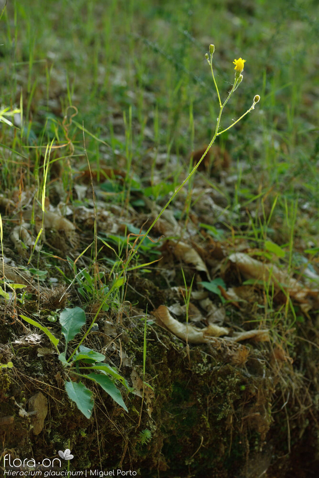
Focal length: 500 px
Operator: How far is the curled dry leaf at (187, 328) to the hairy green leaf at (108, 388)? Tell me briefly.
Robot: 19.6 cm
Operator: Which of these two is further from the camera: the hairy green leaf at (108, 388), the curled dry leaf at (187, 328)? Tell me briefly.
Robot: The curled dry leaf, by depth.
